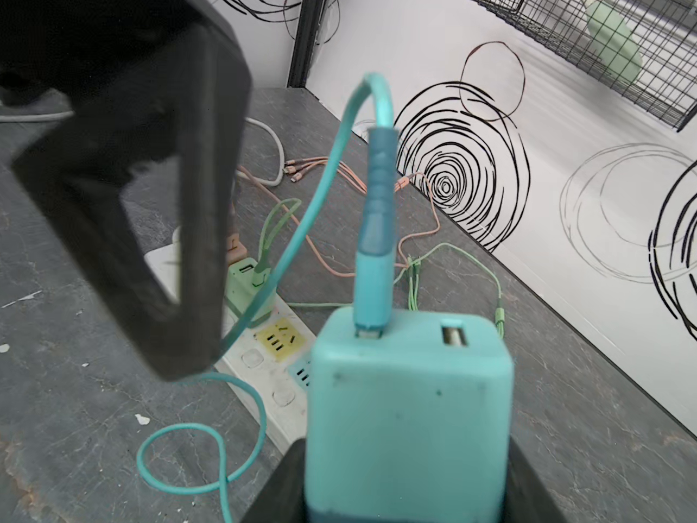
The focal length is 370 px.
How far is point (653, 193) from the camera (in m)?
0.516
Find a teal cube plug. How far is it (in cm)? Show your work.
Location: (408, 393)
Opposite edges: (307, 433), (507, 446)
Size in pixels = √((507 - 307)² + (446 - 433)²) = 200 px
Actual size ≈ 3.9 cm
Depth = focal length × actual size / size in pixels = 370 × 3.9 / 200 = 7.2 cm
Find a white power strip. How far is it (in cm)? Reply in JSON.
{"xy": [267, 357], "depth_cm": 32.2}
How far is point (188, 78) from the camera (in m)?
0.091
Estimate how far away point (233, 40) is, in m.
0.099
